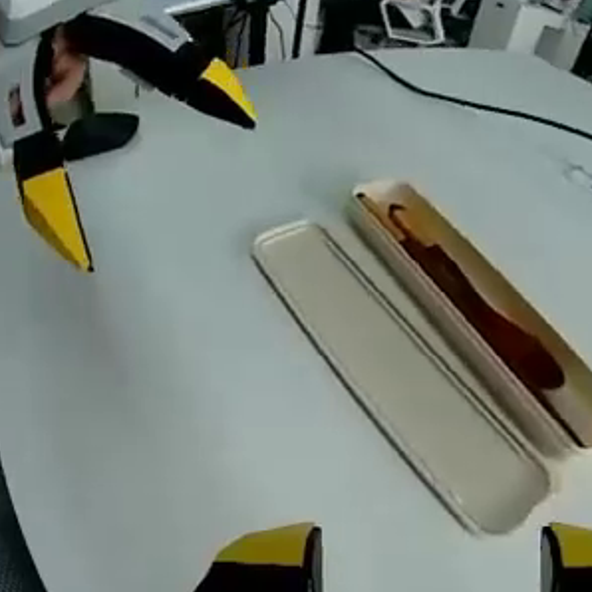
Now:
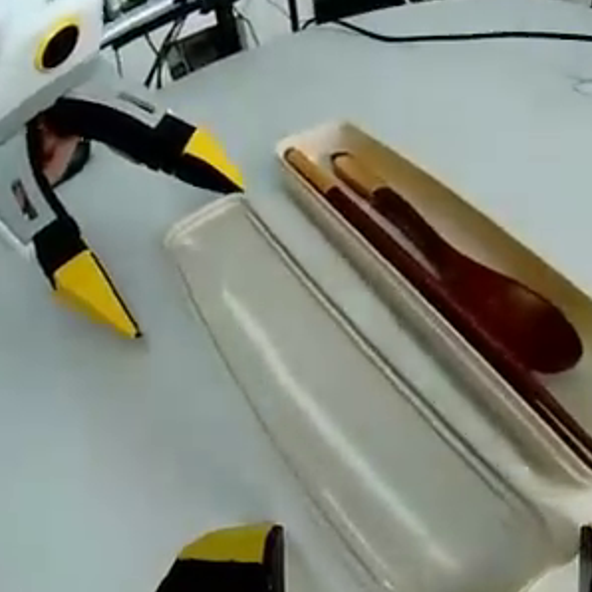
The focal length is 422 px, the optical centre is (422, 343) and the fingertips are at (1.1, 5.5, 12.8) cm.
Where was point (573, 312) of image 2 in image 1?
[556, 354]
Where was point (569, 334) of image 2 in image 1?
[555, 368]
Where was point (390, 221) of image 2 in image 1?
[438, 269]
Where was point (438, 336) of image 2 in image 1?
[471, 345]
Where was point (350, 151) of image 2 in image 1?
[405, 206]
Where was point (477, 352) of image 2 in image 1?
[500, 362]
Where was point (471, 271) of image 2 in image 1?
[492, 314]
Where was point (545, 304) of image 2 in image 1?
[538, 345]
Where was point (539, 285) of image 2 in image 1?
[535, 331]
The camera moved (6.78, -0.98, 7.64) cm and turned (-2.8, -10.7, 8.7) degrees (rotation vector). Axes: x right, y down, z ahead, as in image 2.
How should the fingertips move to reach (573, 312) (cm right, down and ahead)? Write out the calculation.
Match in image 1: (556, 354)
Lens distortion: small
With the camera's turn undone = (556, 354) rotated by (2.8, 10.7, -8.7) degrees = (648, 305)
Parallax in x = 648 − 573 = 75 px
Pixels from centre = 648 − 422 = 226 px
Depth = (focal length × move right − pixels from centre × move ahead) ÷ parallax = (422 × 6.78 − 226 × 7.64) ÷ 75 = (2861.16 − 1726.64) ÷ 75 = 1134.52 ÷ 75 = 15.1 cm
Right of the camera ≈ 5.6 cm
Down from the camera ≈ -1.1 cm
From the fingertips = (right, down, depth) − fingertips = (5.6, -1.1, 15.1) − (1.1, 5.5, 12.8) = (4.5, -6.6, 2.3) cm
Is that point where the fingertips would close? no
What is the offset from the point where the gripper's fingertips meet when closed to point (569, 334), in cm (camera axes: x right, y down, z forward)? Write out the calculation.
Match in image 1: (555, 368)
Lens distortion: small
With the camera's turn undone = (555, 368) rotated by (2.8, 10.7, -8.7) degrees = (649, 320)
Parallax in x = 649 − 569 = 80 px
Pixels from centre = 649 − 422 = 227 px
Depth = (focal length × move right − pixels from centre × move ahead) ÷ parallax = (422 × 6.78 − 227 × 7.64) ÷ 80 = (2861.16 − 1734.28) ÷ 80 = 1126.88 ÷ 80 = 14.1 cm
Right of the camera ≈ 5.1 cm
Down from the camera ≈ -0.3 cm
From the fingertips = (right, down, depth) − fingertips = (5.1, -0.3, 14.1) − (1.1, 5.5, 12.8) = (4.0, -5.8, 1.3) cm
Is that point where the fingertips would close? no
